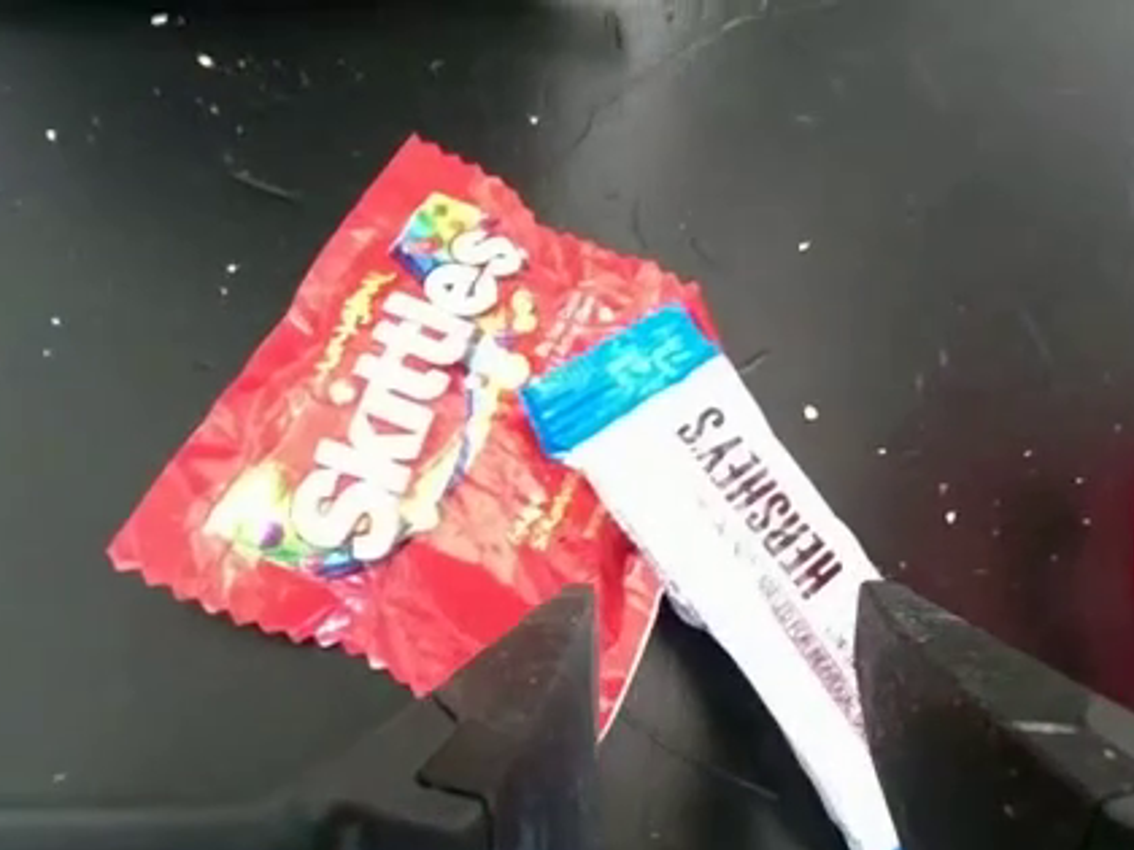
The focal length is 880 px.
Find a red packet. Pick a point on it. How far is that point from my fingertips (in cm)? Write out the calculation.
Where the fingertips would meet: pixel (731, 629), depth: about 10.9 cm
Red packet: pixel (363, 516), depth: about 12.2 cm
Forward = object depth - fingertip depth = 12.2 - 10.9 = 1.3 cm
Right of the fingertips: about -5.0 cm
Down from the fingertips: about -1.3 cm
Straight-line distance = sqrt(forward^2 + right^2 + down^2) = sqrt(1.3^2 + (-5.0)^2 + (-1.3)^2) = 5.3 cm
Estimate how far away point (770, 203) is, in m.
0.164
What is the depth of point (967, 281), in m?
0.166
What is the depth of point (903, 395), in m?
0.156
